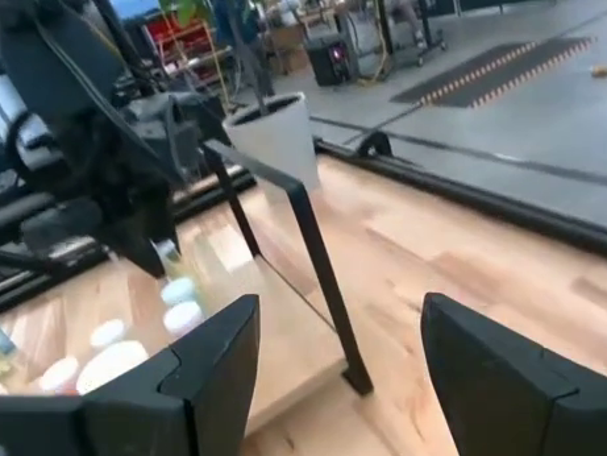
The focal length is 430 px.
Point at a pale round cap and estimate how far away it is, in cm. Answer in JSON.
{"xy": [108, 334], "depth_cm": 31.3}
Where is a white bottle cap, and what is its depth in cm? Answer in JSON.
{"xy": [184, 316], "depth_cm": 30.4}
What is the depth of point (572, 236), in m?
0.384
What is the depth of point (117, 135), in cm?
31.1
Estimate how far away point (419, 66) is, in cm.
488.8
